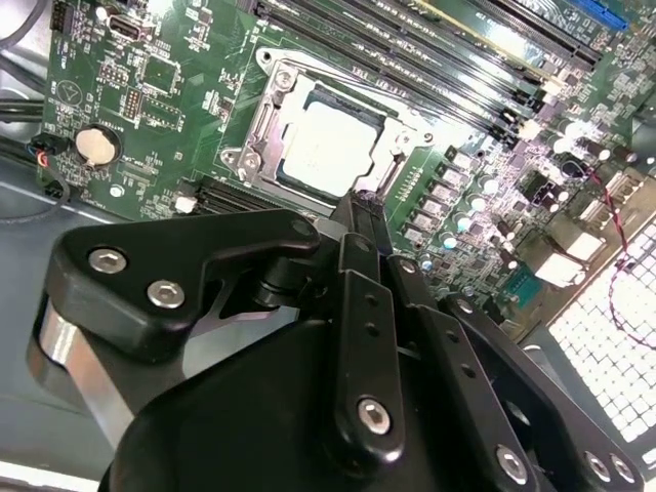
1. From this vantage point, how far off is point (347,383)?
Maybe 66 millimetres.
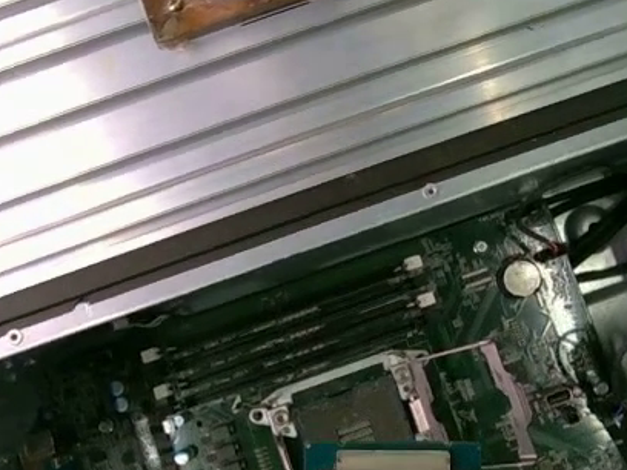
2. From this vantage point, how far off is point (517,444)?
Maybe 314 millimetres.
